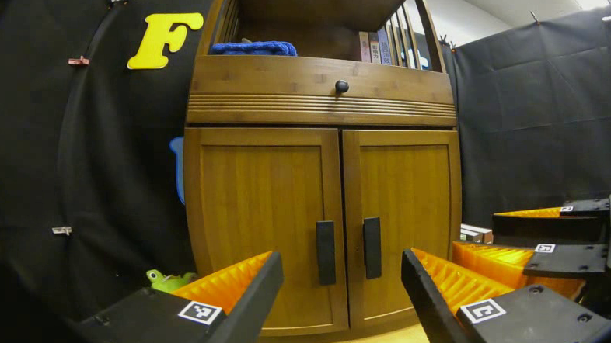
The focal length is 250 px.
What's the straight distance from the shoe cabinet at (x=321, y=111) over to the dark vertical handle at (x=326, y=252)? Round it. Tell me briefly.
About 0.29 m.
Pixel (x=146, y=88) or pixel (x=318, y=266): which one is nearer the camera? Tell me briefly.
Going with pixel (x=318, y=266).
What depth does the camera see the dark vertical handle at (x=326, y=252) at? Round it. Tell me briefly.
Estimated at 0.42 m.
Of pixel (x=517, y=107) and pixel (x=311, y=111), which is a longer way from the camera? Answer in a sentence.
It would be pixel (x=517, y=107).
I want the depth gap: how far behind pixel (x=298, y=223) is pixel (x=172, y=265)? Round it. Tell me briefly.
0.37 m farther.
